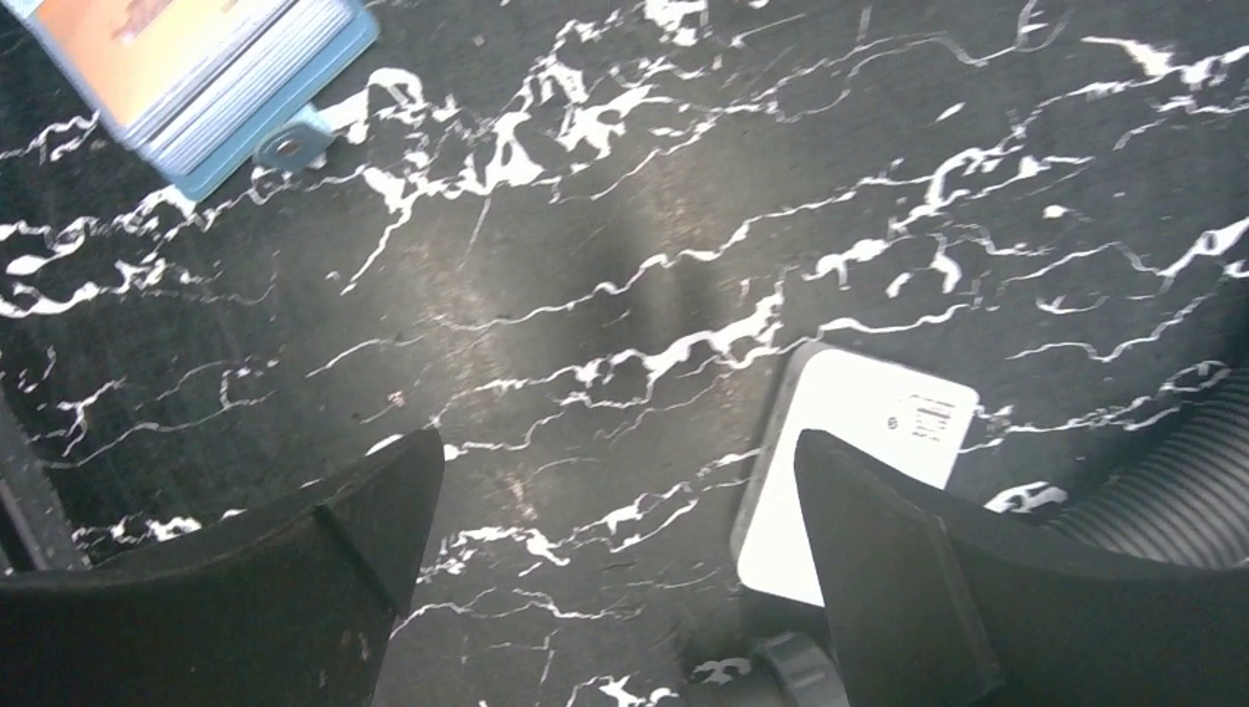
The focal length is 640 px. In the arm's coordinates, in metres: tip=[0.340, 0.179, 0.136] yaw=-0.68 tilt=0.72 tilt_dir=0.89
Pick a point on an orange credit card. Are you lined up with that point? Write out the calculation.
Orange credit card: pixel (136, 43)
Going straight down, the gripper lands at: (616, 362)
Offset right in the picture ≈ -0.172 m
Offset up in the picture ≈ 0.119 m
Picture right, in the arm's axes = (cos(yaw), sin(yaw)) = (cos(-0.68), sin(-0.68)) = (0.778, -0.629)
Picture up, in the arm's axes = (-sin(yaw), cos(yaw)) = (0.629, 0.778)
Move = offset right × picture right + offset up × picture up = -0.172 × (0.778, -0.629) + 0.119 × (0.629, 0.778) = (-0.059, 0.201) m
Goal = tip + move = (0.340, 0.179) + (-0.059, 0.201) = (0.281, 0.380) m
Length of the move = √((-0.059)² + 0.201²) = 0.209 m
Lined up (within 0.02 m)? 0.209 ≥ 0.02, so no
